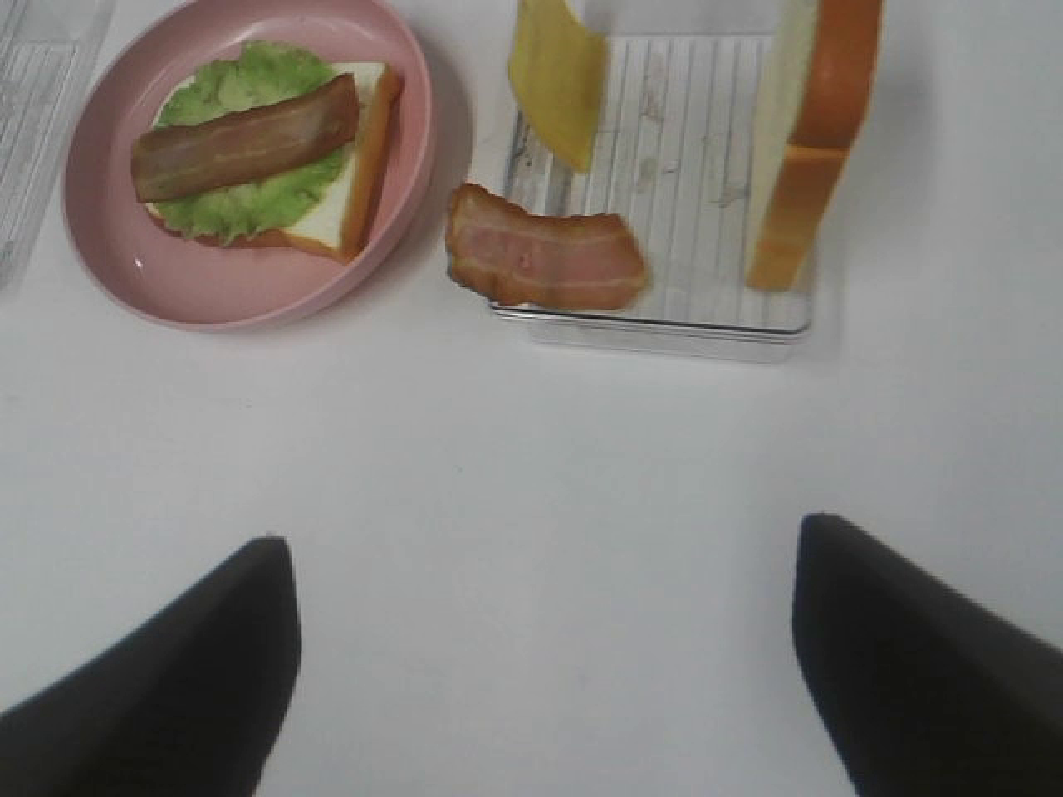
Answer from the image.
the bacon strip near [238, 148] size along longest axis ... 12.4 cm
